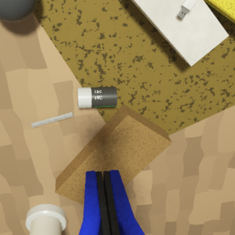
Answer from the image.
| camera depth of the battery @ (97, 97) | 40 centimeters |
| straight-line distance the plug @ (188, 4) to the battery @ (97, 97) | 17 centimeters |
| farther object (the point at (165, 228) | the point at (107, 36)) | The point at (165, 228) |
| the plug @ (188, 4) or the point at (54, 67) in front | The plug @ (188, 4) |
